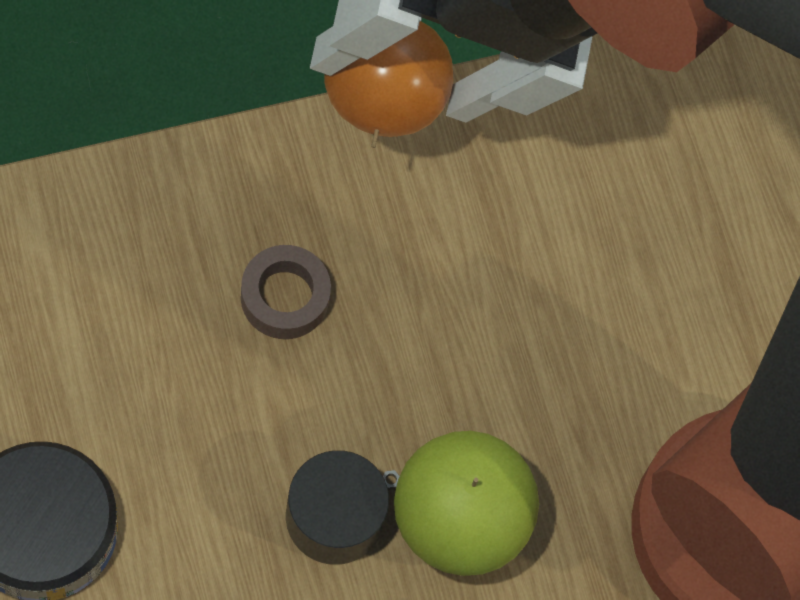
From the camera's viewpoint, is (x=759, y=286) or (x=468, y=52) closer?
(x=759, y=286)

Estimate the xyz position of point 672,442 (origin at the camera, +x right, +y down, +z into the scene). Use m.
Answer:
(0.155, 0.081, 1.371)

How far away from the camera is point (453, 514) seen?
1308 mm

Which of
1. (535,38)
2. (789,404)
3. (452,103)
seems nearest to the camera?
(789,404)

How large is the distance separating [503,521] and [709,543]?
0.11 m

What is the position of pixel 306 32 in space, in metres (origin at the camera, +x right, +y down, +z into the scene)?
(-0.083, -0.238, 2.148)

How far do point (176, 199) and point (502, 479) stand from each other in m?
0.27

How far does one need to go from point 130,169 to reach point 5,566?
261 millimetres

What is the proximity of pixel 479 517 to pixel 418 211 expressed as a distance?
0.726 ft

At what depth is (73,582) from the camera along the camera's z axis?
4.326 ft

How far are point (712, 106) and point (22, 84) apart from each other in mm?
816

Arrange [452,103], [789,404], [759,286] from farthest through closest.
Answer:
[759,286]
[452,103]
[789,404]

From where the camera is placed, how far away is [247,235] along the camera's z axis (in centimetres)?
143.0

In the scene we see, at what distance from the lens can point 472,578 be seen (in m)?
1.37

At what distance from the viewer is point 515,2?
1.16 metres

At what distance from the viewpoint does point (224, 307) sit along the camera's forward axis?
1413mm

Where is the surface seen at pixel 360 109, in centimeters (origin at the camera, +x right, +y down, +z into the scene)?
(-2.2, -10.5, 133.2)

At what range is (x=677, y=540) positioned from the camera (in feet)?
4.43

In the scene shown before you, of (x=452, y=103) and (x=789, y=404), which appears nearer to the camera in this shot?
(x=789, y=404)

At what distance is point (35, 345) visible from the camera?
1.40 meters

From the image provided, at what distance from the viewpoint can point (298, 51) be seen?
214.1 centimetres

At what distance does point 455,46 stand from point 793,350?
1102mm

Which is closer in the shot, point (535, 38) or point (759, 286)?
point (535, 38)
